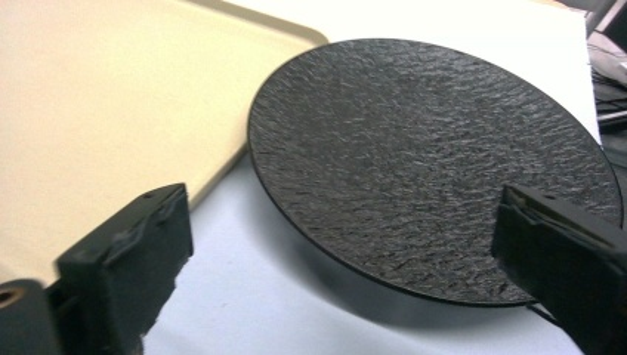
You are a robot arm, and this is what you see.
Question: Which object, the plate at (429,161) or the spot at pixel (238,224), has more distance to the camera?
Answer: The plate at (429,161)

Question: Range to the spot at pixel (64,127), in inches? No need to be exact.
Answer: 8 inches

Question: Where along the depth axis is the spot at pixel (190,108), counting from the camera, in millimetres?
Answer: 220 millimetres

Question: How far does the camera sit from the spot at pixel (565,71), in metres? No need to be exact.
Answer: 0.30 metres

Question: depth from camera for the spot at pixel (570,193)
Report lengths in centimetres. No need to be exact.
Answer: 18 centimetres

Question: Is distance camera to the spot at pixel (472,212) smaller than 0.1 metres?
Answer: No

